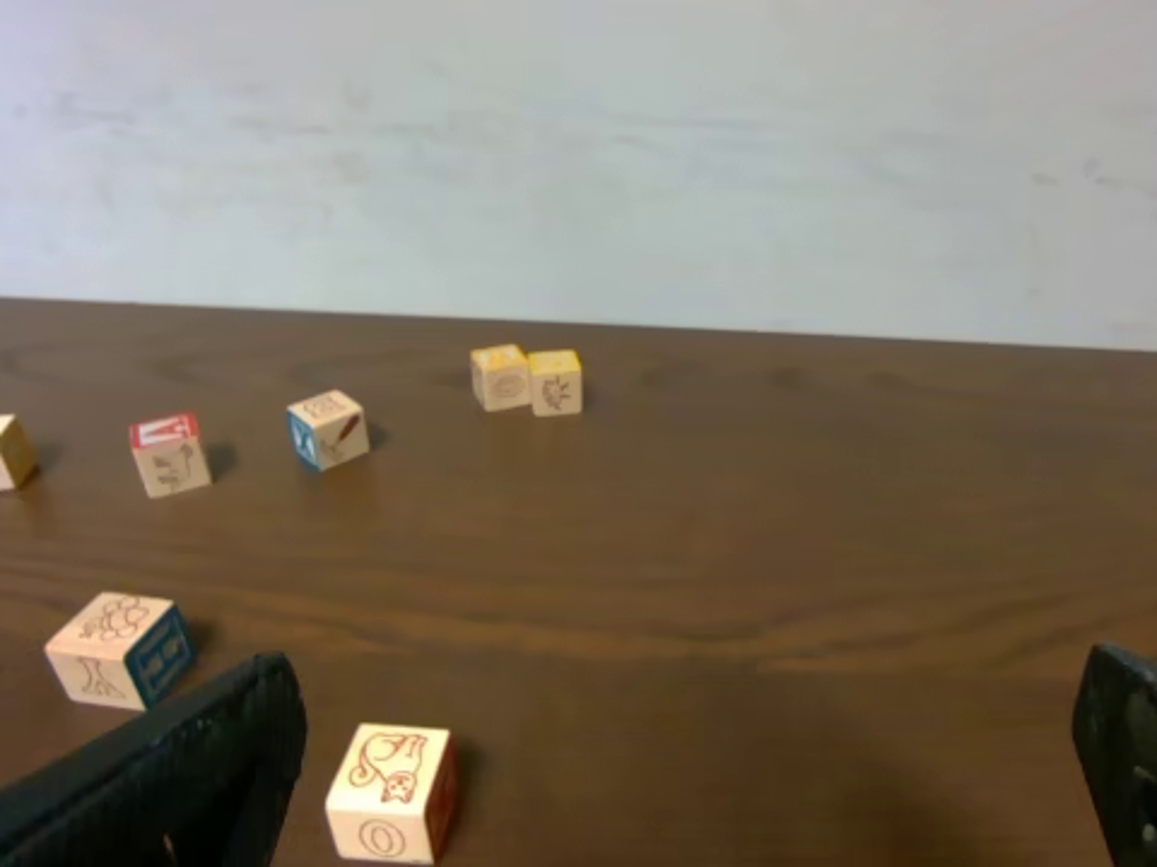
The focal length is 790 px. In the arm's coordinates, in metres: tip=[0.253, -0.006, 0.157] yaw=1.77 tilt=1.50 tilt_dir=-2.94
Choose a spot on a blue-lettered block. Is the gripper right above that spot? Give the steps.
Blue-lettered block: at (119, 651)
Going straight down, the gripper lands: below the image
Offset right in the image ~ -0.194 m
Offset up in the image ~ 0.135 m
Image right, in the arm's axes = (cos(yaw), sin(yaw)) = (cos(1.77), sin(1.77)) = (-0.198, 0.980)
Image up, in the arm's axes = (-sin(yaw), cos(yaw)) = (-0.980, -0.198)
Move = offset right * image right + offset up * image up = -0.194 * (-0.198, 0.980) + 0.135 * (-0.980, -0.198) = (-0.094, -0.217) m
Target = tip + move = (0.253, -0.006) + (-0.094, -0.217) = (0.159, -0.223) m
Distance to move = sqrt((-0.094)**2 + (-0.217)**2) = 0.236 m
Lined up (within 0.02 m)? 0.236 >= 0.02, so no
